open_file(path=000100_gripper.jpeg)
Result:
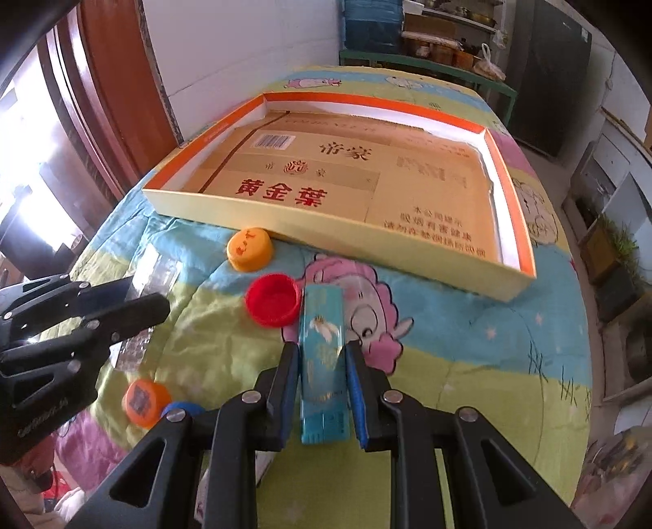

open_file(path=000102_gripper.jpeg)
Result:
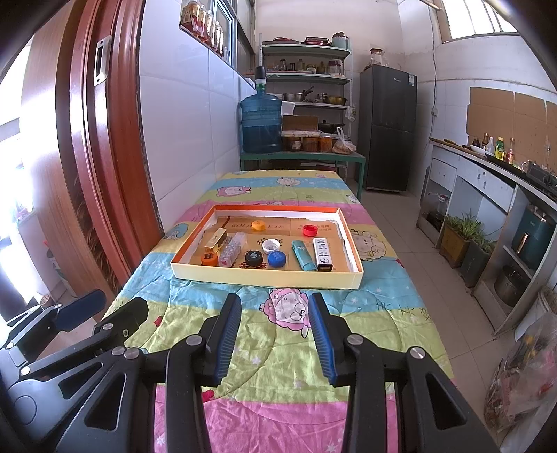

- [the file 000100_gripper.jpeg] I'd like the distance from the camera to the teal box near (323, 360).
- 110 millimetres
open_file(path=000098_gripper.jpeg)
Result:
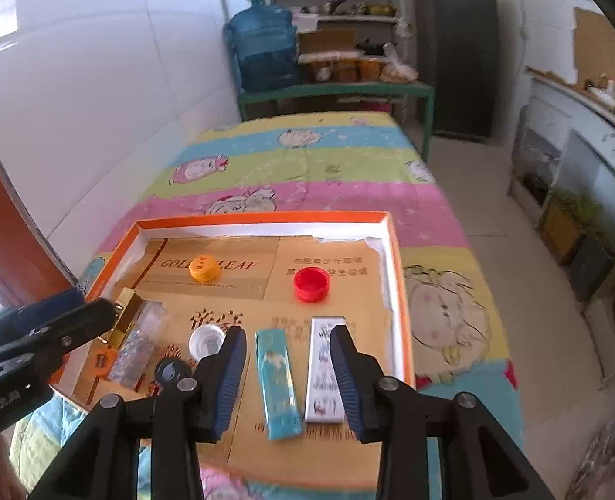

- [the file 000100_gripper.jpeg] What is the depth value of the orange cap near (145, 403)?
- 99 millimetres
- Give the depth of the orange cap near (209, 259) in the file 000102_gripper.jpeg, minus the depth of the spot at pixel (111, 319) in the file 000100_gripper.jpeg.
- 259 millimetres
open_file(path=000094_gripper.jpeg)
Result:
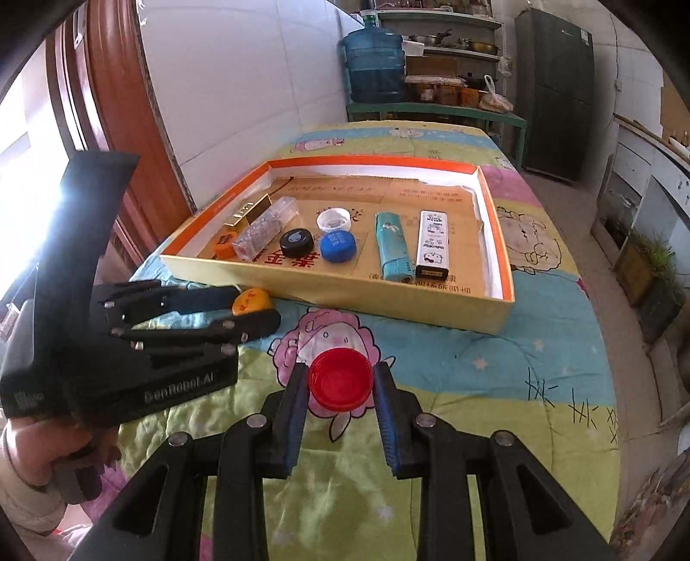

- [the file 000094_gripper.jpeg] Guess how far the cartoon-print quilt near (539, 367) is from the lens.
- 131 millimetres
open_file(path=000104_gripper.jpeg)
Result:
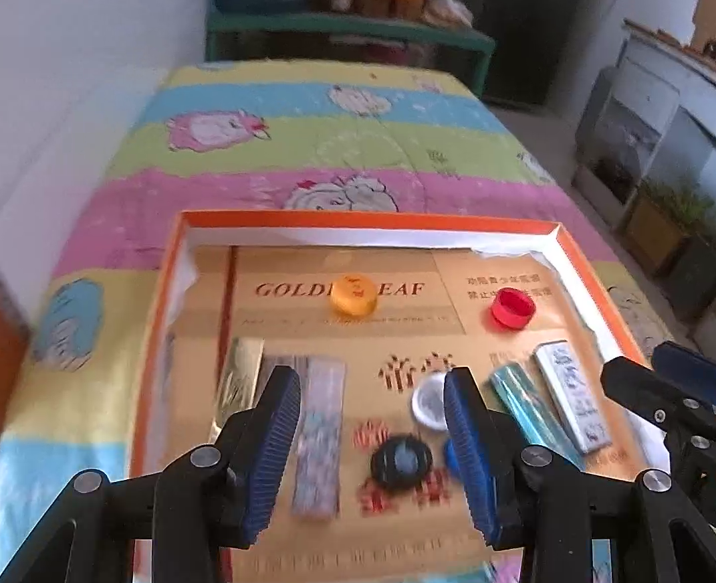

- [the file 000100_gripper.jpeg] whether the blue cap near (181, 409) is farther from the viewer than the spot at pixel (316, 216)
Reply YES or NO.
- NO
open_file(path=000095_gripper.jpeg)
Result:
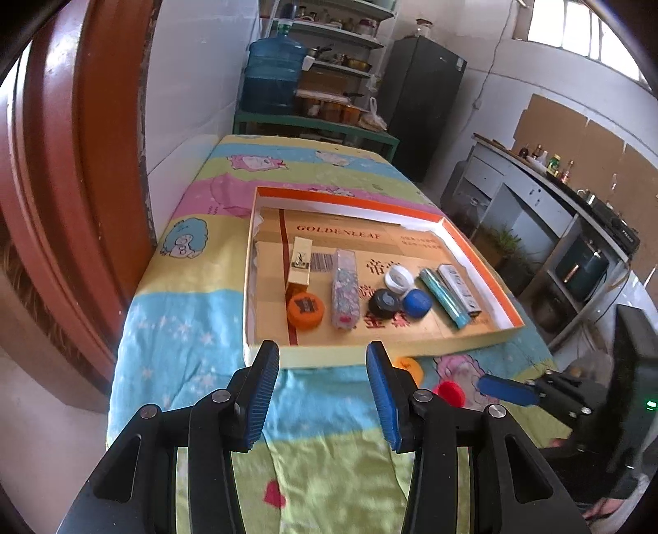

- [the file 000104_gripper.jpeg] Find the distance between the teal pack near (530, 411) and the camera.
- 209 millimetres
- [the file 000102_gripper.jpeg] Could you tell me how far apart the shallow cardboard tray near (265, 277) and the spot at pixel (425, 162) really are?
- 2469 millimetres
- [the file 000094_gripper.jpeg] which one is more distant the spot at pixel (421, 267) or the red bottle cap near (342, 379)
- The spot at pixel (421, 267)
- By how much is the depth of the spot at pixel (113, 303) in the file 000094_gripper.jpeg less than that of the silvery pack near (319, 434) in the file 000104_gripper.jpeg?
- 67 millimetres
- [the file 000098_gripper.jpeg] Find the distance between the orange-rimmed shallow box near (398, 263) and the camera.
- 202 millimetres
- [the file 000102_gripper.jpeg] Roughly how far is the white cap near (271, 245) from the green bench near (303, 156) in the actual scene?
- 1030 millimetres
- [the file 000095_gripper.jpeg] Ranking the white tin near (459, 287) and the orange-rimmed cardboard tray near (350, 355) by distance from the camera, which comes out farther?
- The white tin
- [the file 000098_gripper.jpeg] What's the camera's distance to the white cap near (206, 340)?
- 186 millimetres
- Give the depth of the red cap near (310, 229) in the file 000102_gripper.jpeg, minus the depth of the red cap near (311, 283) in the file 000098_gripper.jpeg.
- 210 millimetres
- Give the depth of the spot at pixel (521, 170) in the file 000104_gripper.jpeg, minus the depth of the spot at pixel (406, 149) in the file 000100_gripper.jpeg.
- 229 millimetres
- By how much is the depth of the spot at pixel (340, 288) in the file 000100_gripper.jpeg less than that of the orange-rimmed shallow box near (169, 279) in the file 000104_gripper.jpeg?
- 98 millimetres
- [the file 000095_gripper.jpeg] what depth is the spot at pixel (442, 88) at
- 1560 millimetres
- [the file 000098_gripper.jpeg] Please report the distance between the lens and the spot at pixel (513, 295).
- 769 millimetres
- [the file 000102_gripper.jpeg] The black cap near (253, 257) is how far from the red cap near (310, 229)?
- 145 millimetres
